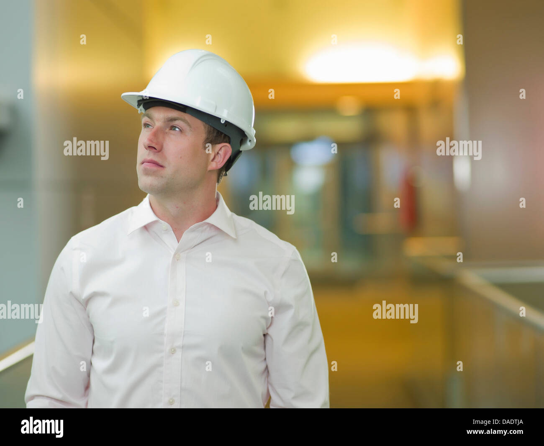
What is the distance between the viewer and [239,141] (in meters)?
1.45

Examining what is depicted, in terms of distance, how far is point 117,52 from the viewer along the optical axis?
212cm

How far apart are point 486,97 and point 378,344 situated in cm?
165

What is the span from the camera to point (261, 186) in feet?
13.3

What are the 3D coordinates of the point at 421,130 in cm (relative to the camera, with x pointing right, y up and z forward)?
(132, 82, 450)

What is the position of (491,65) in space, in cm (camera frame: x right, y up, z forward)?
(122, 87, 282)

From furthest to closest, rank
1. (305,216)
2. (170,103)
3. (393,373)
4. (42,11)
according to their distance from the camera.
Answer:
(305,216), (393,373), (42,11), (170,103)

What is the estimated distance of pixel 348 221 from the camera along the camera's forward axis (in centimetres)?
495

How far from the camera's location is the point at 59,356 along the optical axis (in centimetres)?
130

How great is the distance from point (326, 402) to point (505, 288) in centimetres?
187

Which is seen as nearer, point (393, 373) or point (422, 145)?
point (393, 373)

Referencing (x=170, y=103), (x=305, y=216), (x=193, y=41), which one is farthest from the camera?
(x=305, y=216)

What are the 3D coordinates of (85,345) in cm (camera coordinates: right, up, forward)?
(-48, -32, 132)

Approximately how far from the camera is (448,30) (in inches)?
127

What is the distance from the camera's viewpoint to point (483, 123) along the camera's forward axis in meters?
3.07

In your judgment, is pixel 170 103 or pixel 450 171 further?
pixel 450 171

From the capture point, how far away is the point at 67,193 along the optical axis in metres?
1.99

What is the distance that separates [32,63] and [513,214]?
269cm

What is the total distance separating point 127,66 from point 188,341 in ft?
4.39

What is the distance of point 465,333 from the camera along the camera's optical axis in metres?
3.03

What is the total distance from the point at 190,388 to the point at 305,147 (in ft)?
10.8

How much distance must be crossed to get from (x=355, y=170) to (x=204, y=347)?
3821 mm

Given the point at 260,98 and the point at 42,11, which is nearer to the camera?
the point at 42,11
